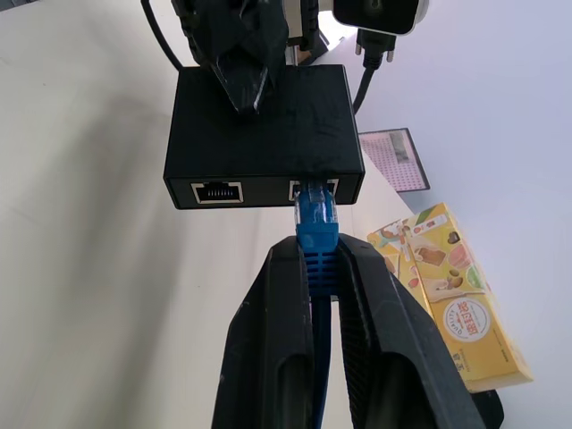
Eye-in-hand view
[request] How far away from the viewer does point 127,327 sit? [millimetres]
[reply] 174 millimetres
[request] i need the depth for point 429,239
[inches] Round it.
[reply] 17 inches
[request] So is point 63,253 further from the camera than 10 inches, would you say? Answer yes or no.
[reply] No
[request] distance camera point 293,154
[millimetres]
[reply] 113 millimetres
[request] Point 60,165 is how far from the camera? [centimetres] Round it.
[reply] 19 centimetres
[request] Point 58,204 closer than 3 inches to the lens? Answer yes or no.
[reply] No
